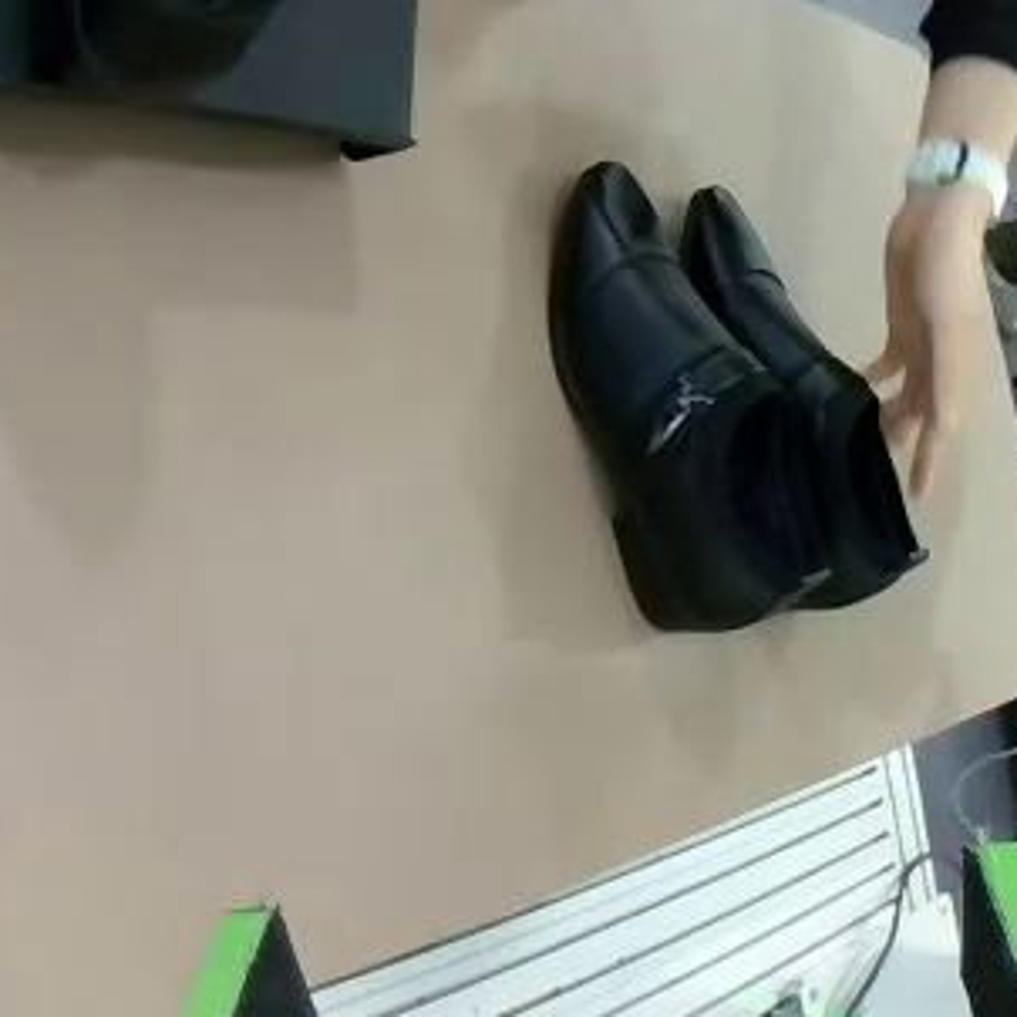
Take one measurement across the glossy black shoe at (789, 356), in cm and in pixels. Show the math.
Real size ≈ 26.7 cm
Opposite edges: (730, 192), (875, 594)
Size in the image = √((875 - 730)² + (594 - 192)²) = 427 px
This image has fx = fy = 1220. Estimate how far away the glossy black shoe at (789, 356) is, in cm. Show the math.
Depth = focal length · real size / size in the image = 1220 · 26.7 / 427 = 76.3 cm
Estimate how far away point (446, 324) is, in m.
0.610
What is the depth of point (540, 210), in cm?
67.2
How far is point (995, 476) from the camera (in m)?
1.012
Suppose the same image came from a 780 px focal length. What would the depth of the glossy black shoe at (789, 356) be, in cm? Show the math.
Depth = focal length · real size / size in the image = 780 · 26.7 / 427 = 48.8 cm
